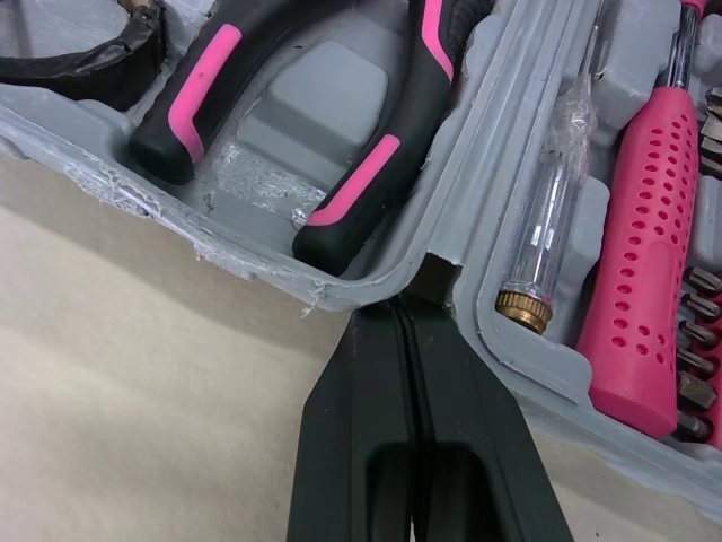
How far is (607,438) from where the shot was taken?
3.35 inches

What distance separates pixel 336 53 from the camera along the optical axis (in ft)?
0.332

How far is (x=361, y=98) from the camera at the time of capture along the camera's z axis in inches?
3.90

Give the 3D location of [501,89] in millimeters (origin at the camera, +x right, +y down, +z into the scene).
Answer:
(33, -41, 100)

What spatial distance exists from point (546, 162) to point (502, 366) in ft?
0.156

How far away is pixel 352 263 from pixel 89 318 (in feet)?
0.177

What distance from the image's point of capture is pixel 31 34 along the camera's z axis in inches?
3.52

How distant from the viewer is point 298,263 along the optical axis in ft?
0.252

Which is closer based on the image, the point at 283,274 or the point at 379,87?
the point at 283,274

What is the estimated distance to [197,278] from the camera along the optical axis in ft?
0.317

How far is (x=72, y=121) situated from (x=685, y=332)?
0.458ft

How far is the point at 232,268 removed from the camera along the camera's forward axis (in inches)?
3.10

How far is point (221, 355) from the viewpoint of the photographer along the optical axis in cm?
9.4

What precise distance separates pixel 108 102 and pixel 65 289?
0.038 meters

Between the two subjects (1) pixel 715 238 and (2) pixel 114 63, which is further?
(1) pixel 715 238

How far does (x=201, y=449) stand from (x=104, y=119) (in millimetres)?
63

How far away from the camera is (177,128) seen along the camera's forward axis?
0.265 ft

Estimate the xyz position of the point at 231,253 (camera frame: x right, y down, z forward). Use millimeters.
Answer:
(-21, -3, 74)

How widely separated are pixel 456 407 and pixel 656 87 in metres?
0.117

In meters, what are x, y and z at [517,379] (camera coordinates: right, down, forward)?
(0.029, 0.019, 0.080)
